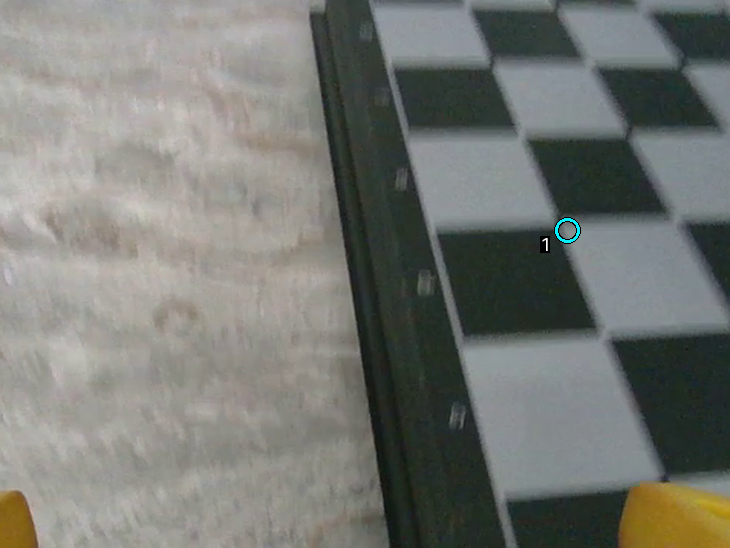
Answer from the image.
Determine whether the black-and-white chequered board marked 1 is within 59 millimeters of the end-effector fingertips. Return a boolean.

false

